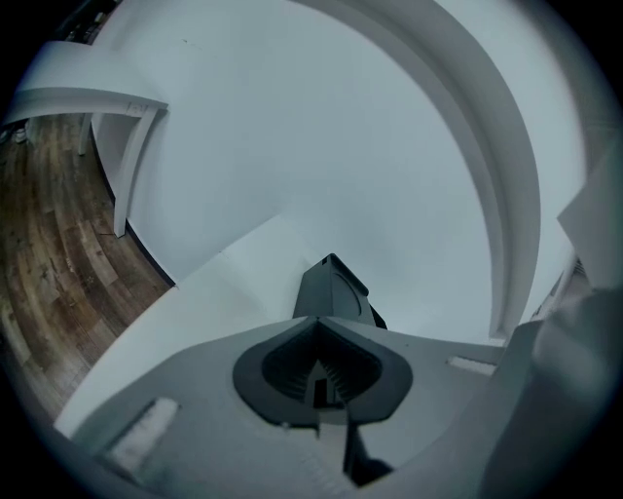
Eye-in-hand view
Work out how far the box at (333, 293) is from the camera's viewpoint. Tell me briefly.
Estimated at 19.0 cm.
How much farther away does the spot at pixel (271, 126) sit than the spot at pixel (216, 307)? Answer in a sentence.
My estimate is 17.4 cm.
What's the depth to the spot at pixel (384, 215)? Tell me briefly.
Somewhere near 37.0 cm.
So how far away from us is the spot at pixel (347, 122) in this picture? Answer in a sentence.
The depth is 28.8 cm.
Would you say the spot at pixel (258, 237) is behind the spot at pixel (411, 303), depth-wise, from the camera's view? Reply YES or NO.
NO
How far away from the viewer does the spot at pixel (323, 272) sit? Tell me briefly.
24.3 cm, roughly.
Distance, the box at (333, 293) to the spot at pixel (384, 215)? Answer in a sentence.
I get 28.6 cm.
